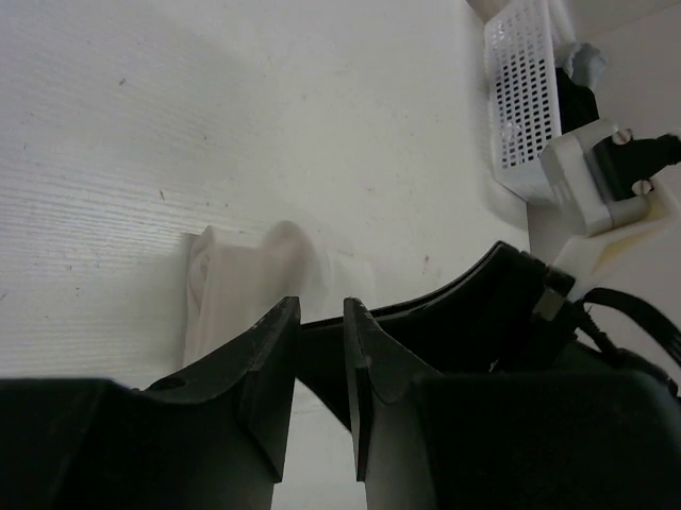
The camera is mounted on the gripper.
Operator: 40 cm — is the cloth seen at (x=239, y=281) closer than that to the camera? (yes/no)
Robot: Yes
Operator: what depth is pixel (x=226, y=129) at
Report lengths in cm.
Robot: Depth: 27.8 cm.
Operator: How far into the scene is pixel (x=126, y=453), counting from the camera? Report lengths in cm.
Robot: I'd estimate 3.8 cm.
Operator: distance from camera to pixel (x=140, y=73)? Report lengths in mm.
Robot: Somewhere near 238 mm.
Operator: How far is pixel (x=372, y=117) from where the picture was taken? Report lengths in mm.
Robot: 411 mm.
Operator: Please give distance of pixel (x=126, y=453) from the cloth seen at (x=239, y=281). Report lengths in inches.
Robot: About 9.1 in.
